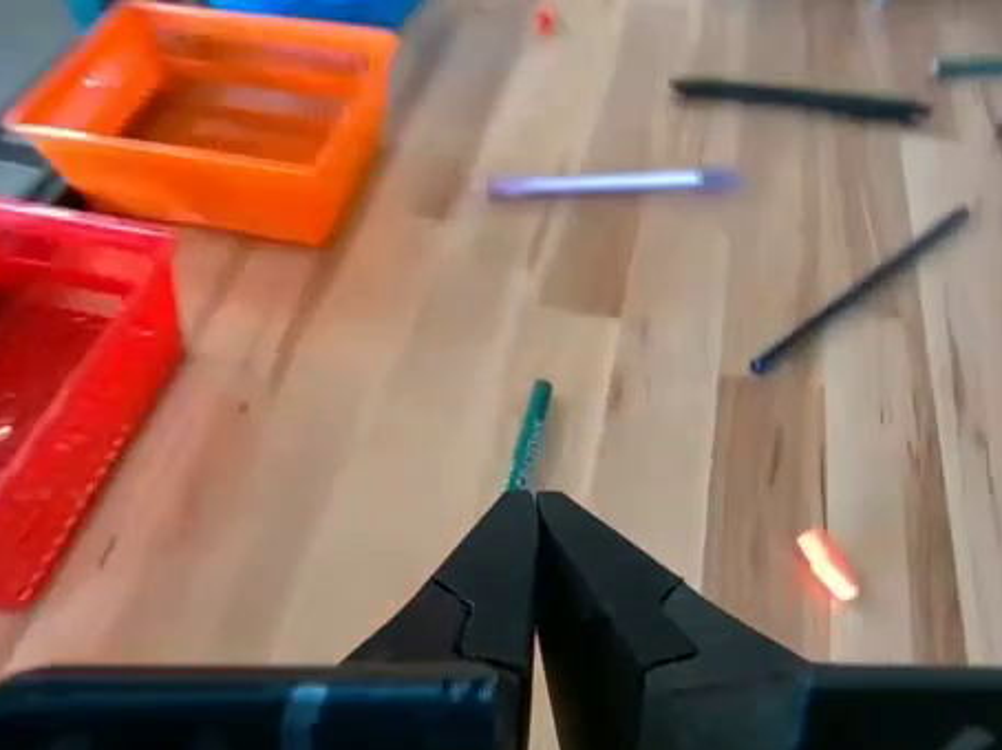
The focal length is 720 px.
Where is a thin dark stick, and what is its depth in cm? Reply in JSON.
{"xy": [952, 221], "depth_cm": 34.9}
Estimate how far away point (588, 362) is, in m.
0.30
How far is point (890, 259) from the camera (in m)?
0.34
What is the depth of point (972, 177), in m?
0.37
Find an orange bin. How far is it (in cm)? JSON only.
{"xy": [201, 118], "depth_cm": 39.6}
